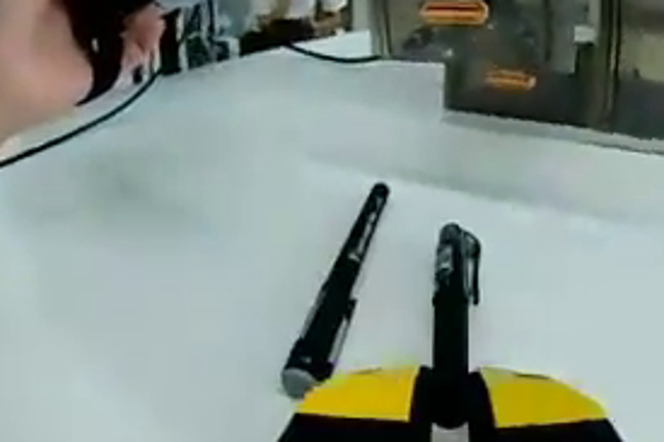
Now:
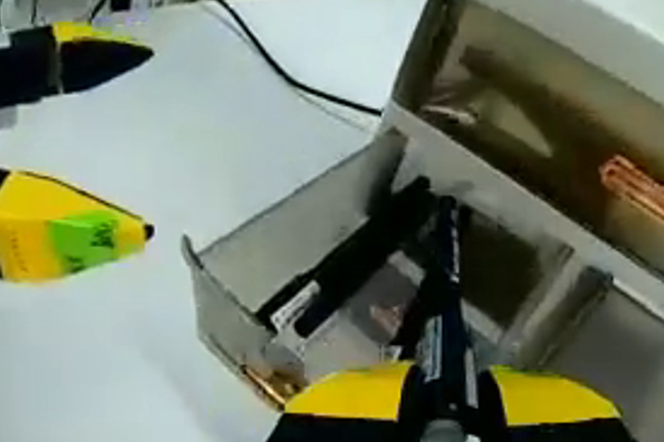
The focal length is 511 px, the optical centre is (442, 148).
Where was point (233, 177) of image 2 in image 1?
[341, 96]
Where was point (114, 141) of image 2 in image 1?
[234, 105]
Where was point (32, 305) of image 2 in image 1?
[209, 169]
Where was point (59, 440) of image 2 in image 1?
[264, 214]
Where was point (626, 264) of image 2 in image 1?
out of view
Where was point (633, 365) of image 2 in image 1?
out of view
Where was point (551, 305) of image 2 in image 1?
out of view
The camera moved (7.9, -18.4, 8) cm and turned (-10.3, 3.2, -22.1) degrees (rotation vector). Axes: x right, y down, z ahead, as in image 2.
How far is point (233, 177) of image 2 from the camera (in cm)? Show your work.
In image 1: (341, 96)
Lens distortion: too large to triangulate
Depth by eye ≈ 35.7 cm
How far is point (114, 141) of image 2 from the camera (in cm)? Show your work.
In image 1: (234, 105)
Lens distortion: too large to triangulate
Depth by eye ≈ 33.4 cm
